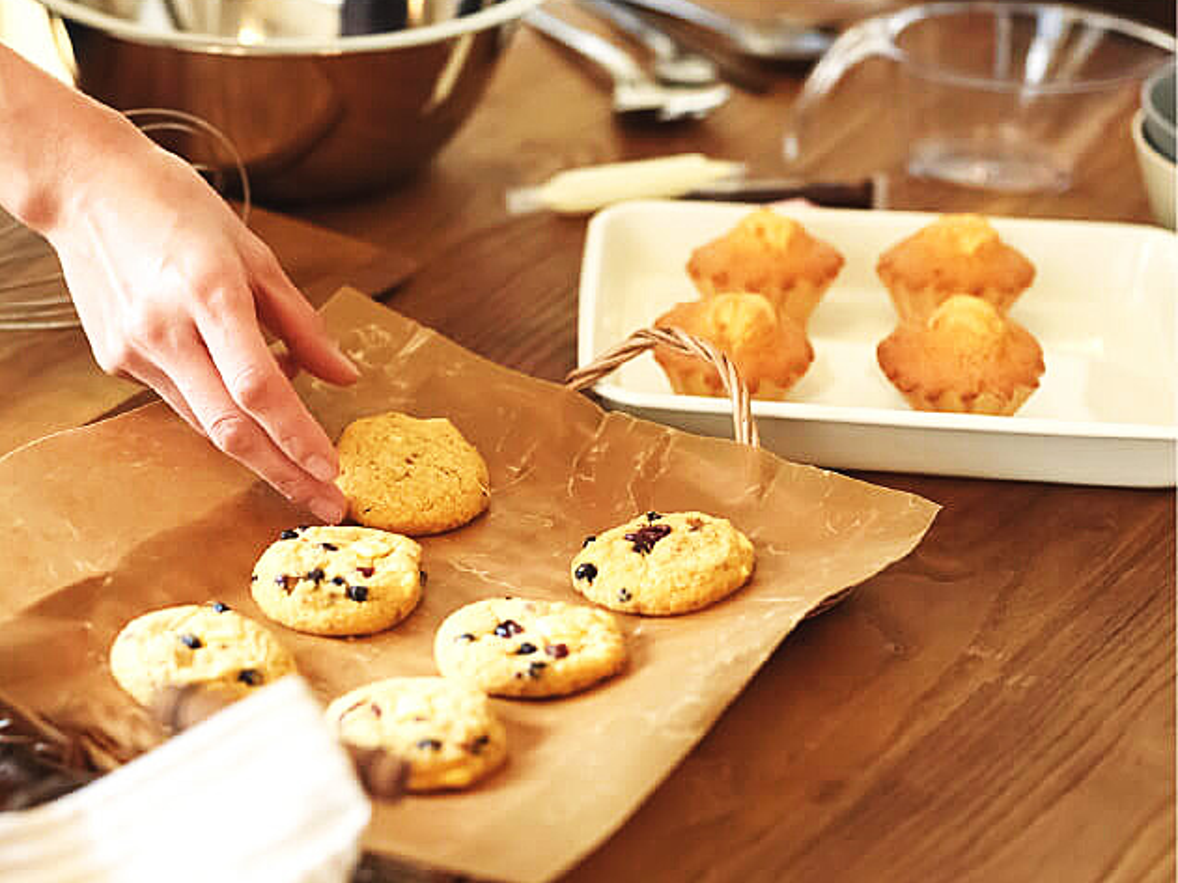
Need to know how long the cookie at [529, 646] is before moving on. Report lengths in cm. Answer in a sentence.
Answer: The physical length of the cookie at [529, 646] comes to roughly 7.3 cm.
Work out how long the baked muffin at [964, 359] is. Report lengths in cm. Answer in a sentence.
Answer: The length of the baked muffin at [964, 359] is about 7.5 cm.
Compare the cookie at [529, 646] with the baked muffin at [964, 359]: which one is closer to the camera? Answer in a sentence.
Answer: Of the cookie at [529, 646] and the baked muffin at [964, 359], the camera is closer to the cookie.
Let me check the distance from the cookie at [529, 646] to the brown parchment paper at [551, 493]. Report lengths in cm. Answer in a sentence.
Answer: The cookie at [529, 646] and the brown parchment paper at [551, 493] are 13.7 cm apart.
